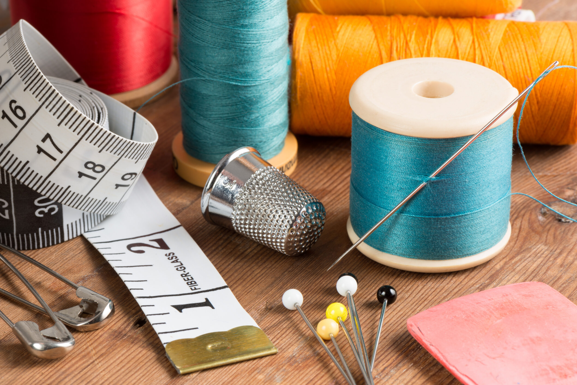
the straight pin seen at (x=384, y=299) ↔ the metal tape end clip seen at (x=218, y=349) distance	35 millimeters.
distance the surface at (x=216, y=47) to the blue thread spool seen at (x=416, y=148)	56 millimeters.
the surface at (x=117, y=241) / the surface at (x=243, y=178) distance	32 millimeters.
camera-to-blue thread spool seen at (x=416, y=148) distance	178 millimeters.
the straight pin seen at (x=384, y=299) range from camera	183 millimeters.
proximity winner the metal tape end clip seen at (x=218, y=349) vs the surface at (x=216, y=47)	The metal tape end clip seen at (x=218, y=349).
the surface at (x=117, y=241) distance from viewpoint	203 millimeters.
